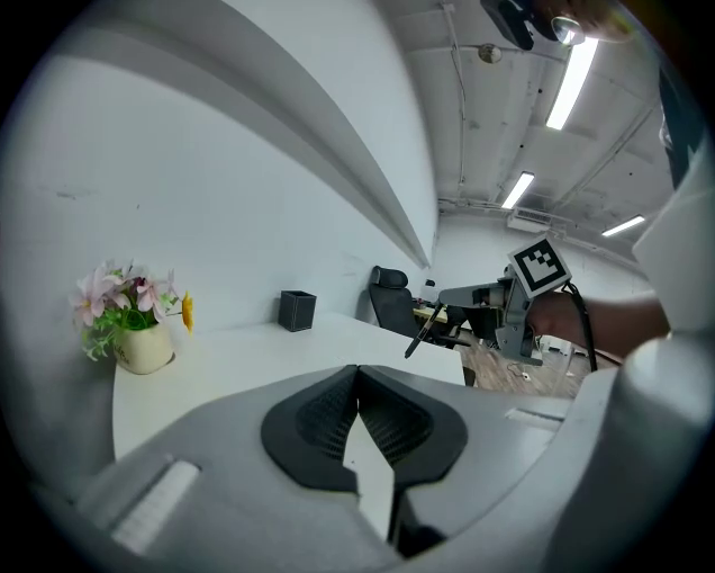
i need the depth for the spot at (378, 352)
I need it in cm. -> It's roughly 48.6 centimetres from the lens.
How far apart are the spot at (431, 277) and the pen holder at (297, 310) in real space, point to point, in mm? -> I get 5054 millimetres.
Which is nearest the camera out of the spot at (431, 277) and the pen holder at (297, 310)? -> The pen holder at (297, 310), I think.
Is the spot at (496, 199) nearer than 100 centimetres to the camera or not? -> no
